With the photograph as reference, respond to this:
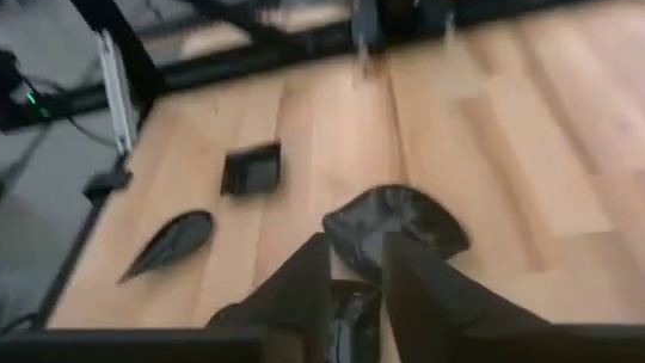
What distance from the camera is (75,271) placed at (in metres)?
0.377

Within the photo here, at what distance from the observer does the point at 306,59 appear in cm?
52.3

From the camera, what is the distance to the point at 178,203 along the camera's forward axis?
0.405 m

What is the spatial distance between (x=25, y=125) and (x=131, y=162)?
288 millimetres

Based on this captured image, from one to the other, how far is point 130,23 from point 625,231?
579 millimetres

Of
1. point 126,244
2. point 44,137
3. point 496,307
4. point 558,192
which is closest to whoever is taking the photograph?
point 496,307

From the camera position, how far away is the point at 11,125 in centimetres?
61.3

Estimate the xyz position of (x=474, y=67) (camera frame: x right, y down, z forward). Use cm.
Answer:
(17.0, -12.7, 43.1)

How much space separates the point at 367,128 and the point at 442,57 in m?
0.139

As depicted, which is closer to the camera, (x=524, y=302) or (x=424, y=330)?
(x=424, y=330)

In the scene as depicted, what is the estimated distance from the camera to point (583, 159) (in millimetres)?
316

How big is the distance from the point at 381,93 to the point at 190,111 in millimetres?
256

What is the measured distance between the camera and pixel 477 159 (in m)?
0.344

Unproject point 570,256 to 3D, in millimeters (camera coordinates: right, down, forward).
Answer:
(171, 52, 267)

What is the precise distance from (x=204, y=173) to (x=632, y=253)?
0.380 metres

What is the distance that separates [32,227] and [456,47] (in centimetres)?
194.8

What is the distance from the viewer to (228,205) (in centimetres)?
38.4

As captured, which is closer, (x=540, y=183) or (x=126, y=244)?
(x=540, y=183)

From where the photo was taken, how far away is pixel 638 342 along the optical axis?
0.117 ft

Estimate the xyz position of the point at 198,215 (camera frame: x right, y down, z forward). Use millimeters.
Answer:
(-118, 33, 371)

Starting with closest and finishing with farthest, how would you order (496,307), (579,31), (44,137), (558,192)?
1. (496,307)
2. (558,192)
3. (579,31)
4. (44,137)

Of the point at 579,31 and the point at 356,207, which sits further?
the point at 579,31

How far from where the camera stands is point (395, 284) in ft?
0.308
